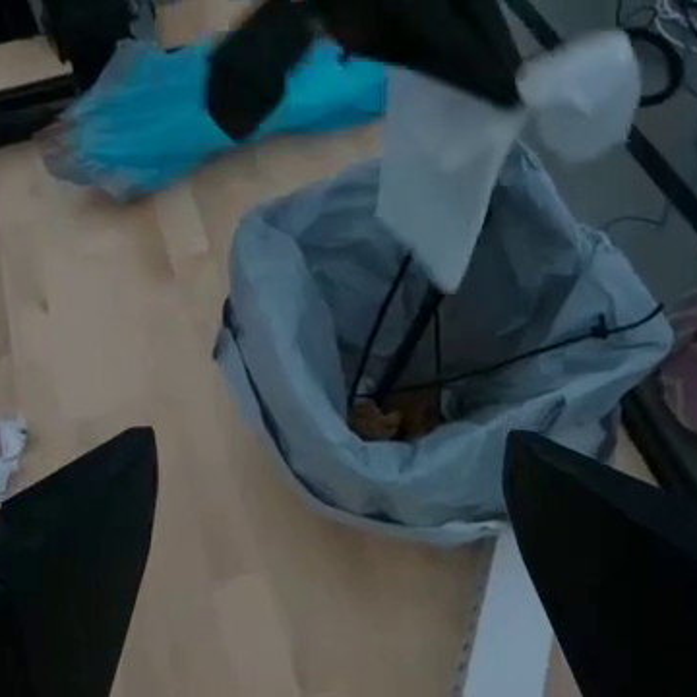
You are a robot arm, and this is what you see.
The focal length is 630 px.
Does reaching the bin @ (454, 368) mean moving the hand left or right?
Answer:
right
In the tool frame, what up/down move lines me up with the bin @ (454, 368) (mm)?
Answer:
down by 138
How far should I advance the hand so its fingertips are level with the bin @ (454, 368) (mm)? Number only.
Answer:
379
